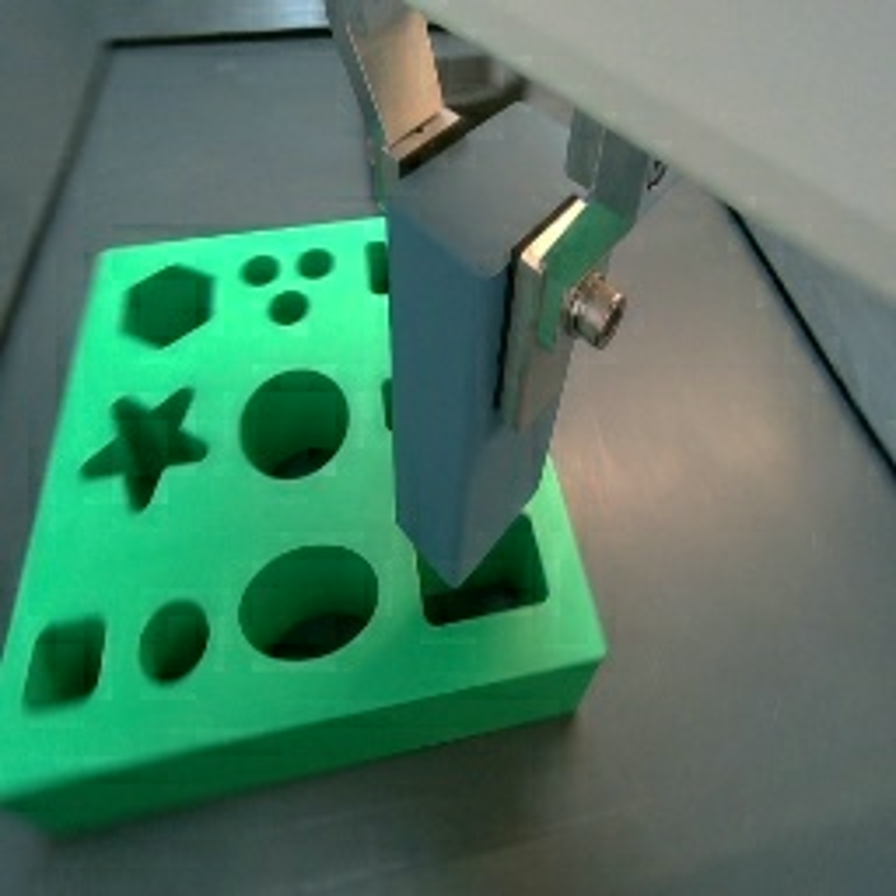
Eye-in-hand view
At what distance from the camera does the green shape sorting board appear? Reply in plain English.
The depth is 22.1 centimeters.
